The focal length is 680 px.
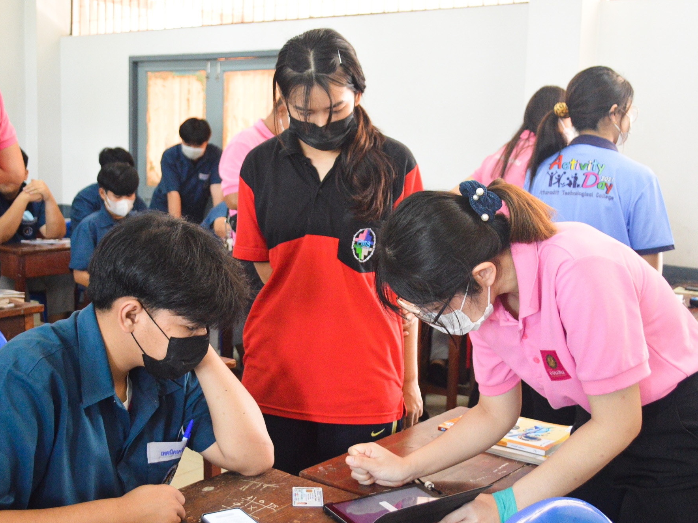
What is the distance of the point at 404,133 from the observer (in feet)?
15.1

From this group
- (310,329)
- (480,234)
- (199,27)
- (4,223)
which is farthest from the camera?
(199,27)

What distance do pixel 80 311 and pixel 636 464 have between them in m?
1.02

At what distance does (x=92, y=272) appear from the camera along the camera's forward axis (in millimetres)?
1146

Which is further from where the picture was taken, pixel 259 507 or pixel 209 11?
pixel 209 11

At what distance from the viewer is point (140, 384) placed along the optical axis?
1255 millimetres

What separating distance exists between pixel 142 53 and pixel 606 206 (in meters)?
4.80

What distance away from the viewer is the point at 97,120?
6.16 meters

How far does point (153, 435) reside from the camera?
1.25m

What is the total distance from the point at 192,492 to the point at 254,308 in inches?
20.0

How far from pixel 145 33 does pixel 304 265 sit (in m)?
4.90

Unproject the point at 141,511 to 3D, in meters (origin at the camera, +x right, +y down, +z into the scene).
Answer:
(-0.33, 0.40, 1.07)

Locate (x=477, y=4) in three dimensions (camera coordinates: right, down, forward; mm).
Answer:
(826, -1658, 4348)

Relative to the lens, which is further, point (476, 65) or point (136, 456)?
point (476, 65)

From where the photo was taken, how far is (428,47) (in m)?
4.43

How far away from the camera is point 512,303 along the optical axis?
3.98ft

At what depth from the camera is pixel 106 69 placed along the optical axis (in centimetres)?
604

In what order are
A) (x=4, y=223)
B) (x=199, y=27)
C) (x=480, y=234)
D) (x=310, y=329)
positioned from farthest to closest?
(x=199, y=27) → (x=4, y=223) → (x=310, y=329) → (x=480, y=234)

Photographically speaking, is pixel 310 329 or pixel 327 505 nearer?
pixel 327 505

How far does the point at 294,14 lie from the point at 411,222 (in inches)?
174

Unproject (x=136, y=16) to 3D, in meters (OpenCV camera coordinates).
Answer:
(-1.86, -2.14, 5.90)

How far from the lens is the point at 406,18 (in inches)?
177

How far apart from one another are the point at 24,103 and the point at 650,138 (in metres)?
5.46
